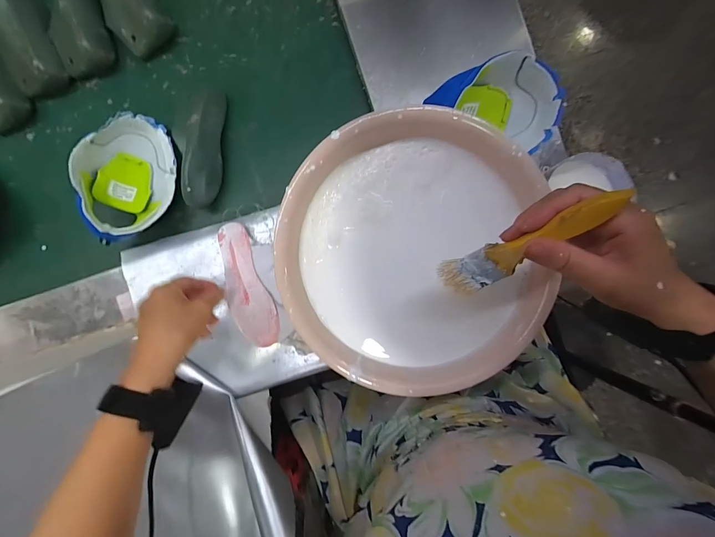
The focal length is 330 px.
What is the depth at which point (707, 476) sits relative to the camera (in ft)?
4.205

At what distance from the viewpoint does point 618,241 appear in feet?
0.747

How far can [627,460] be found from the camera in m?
0.258

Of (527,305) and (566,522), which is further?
(527,305)

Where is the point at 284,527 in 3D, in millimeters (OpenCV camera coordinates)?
(-89, 314, 398)

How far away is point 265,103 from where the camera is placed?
51.5 cm

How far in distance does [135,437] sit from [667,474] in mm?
426

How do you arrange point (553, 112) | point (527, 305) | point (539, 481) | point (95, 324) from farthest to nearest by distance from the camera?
1. point (95, 324)
2. point (553, 112)
3. point (527, 305)
4. point (539, 481)

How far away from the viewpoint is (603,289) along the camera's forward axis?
0.812 feet

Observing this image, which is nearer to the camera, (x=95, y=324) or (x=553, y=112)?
(x=553, y=112)

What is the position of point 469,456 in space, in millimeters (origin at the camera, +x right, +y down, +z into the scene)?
(104, 175, 304)

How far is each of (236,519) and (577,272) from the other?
0.533m

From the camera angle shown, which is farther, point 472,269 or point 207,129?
point 207,129

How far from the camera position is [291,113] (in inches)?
20.18

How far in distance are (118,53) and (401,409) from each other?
720mm

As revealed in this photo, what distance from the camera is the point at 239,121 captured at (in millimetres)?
516

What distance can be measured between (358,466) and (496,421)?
221 millimetres

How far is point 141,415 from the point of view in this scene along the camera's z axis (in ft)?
0.952

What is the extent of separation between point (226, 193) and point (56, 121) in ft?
0.992

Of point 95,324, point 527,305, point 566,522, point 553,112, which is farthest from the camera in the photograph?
point 95,324

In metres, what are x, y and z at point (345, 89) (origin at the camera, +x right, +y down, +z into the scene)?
(-0.018, -0.272, 0.497)

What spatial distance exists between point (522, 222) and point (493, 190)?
13.4 centimetres

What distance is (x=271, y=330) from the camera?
471 mm
